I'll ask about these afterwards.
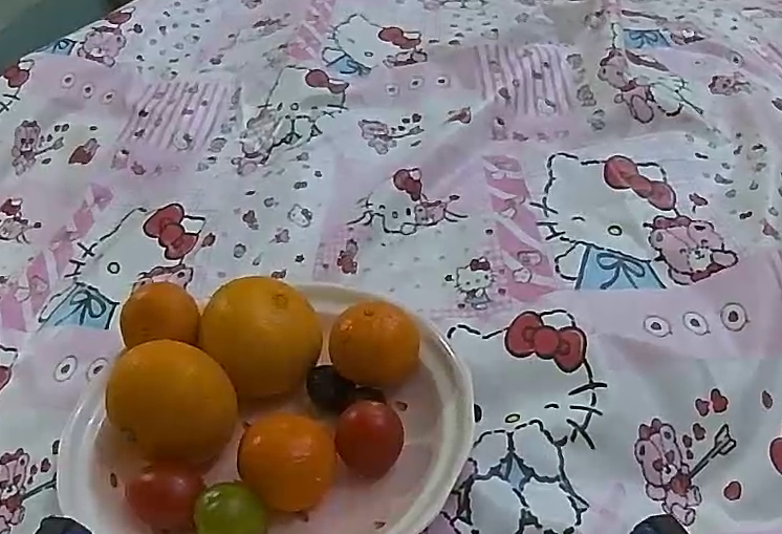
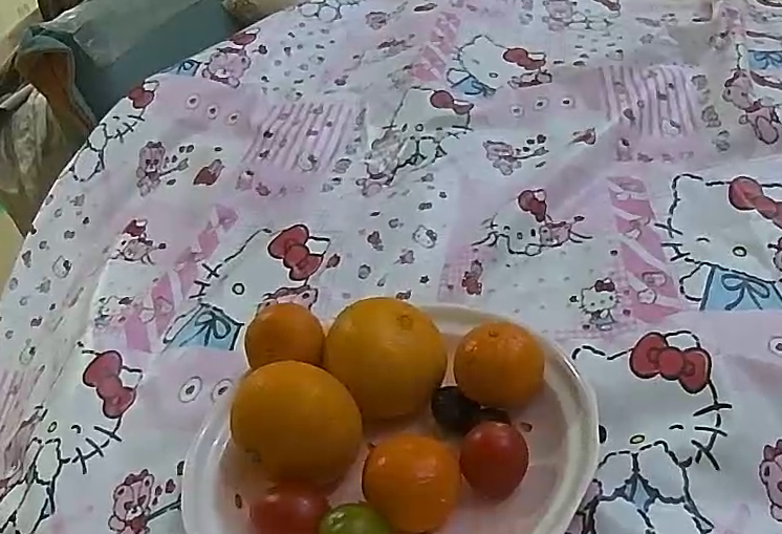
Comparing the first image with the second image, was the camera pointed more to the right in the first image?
yes

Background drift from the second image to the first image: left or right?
left

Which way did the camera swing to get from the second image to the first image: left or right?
right

